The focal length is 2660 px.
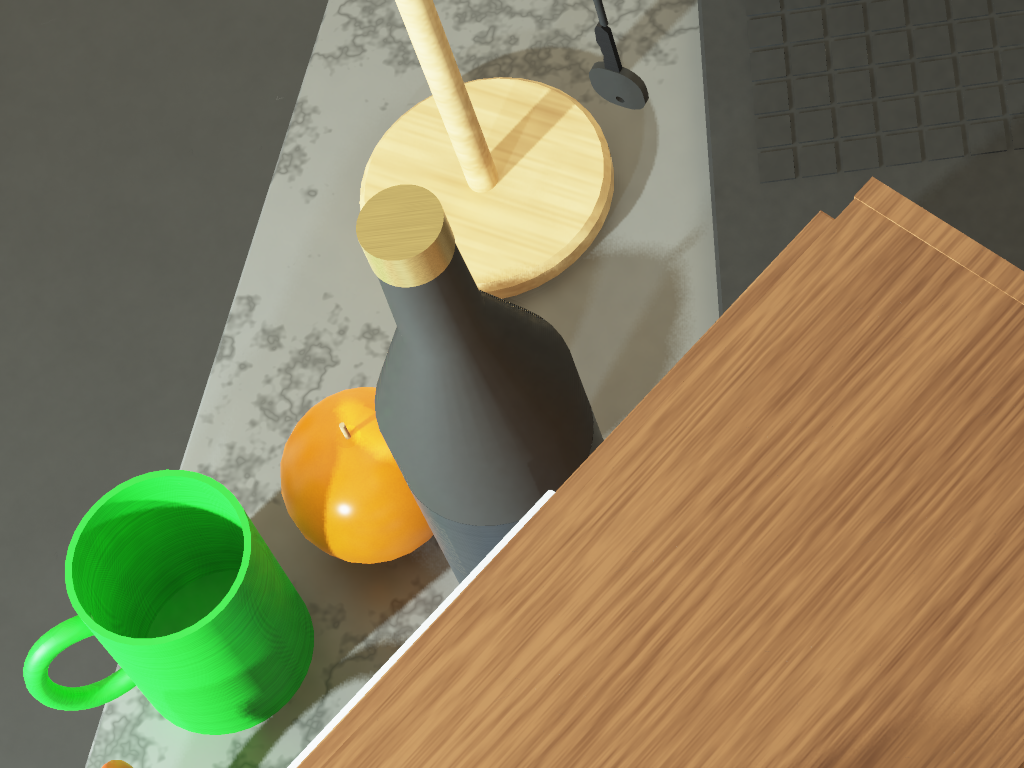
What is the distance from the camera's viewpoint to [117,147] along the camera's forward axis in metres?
2.180

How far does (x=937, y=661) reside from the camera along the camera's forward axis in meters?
0.759

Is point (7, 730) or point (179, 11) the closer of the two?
point (7, 730)

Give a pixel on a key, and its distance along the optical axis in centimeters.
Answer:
(615,76), 109.1 centimeters

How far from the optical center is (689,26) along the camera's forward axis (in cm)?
127.4

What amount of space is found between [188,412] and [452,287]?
3.813ft

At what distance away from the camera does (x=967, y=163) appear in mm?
1190

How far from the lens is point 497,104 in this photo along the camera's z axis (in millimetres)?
1258

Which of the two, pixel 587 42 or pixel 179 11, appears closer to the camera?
pixel 587 42

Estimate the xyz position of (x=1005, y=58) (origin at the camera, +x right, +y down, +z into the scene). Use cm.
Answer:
(22.5, -14.8, 121.2)

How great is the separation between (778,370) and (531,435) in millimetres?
161

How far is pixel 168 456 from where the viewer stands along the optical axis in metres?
2.023

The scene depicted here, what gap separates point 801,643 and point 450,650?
104 millimetres

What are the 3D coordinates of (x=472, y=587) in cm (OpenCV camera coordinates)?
(-1.2, 6.2, 81.3)

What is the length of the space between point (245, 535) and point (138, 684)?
0.090m

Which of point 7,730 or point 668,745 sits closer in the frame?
point 668,745

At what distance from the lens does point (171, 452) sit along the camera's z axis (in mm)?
2024

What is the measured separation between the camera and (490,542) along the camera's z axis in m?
1.005
